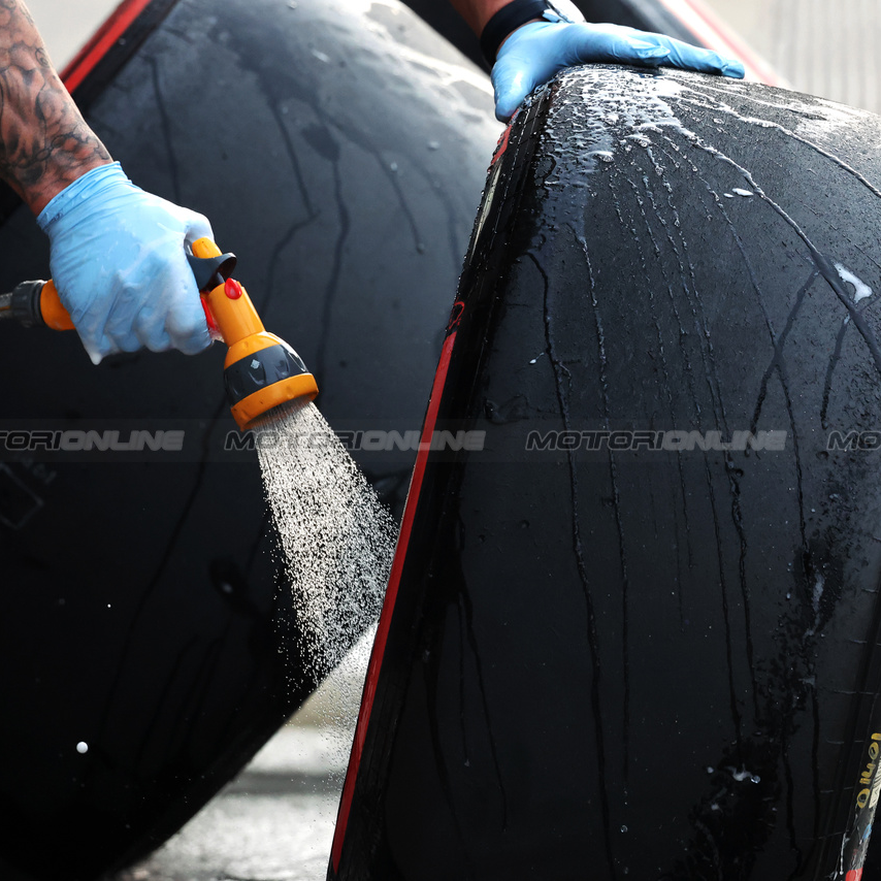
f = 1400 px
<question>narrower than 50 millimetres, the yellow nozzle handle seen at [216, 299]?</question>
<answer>no</answer>
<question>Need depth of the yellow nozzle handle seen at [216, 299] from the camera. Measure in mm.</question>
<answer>1051</answer>
